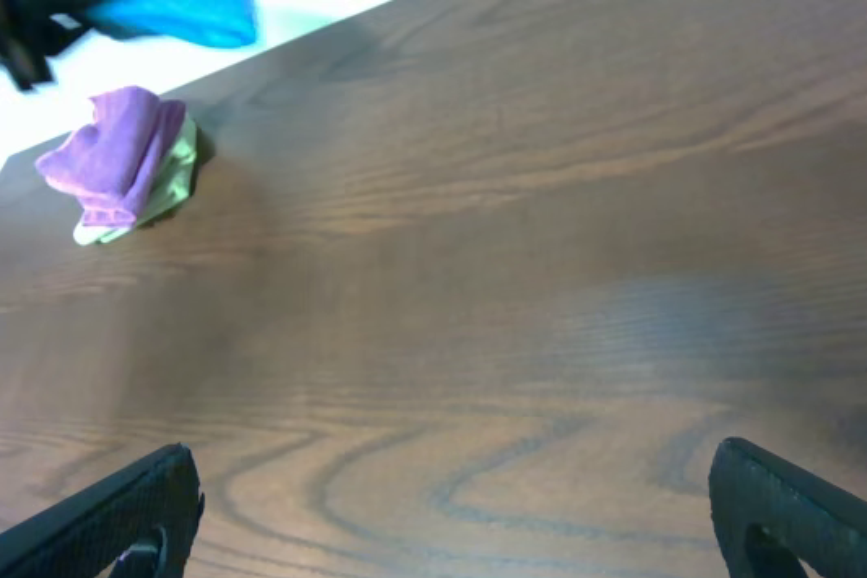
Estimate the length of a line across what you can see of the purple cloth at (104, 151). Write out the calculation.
Actual size ≈ 14.5 cm
Edges: (81, 204), (134, 86)
Size in the image = sqrt((134 - 81)^2 + (204 - 86)^2) = 129 px
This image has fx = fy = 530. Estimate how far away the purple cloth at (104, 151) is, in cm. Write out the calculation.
Distance = focal length * actual size / size in the image = 530 * 14.5 / 129 = 59.6 cm
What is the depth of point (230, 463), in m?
0.416
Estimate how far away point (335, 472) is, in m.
0.374
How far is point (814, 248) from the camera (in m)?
0.311
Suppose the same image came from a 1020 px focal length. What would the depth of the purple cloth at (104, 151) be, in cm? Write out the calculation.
Distance = focal length * actual size / size in the image = 1020 * 14.5 / 129 = 114.7 cm
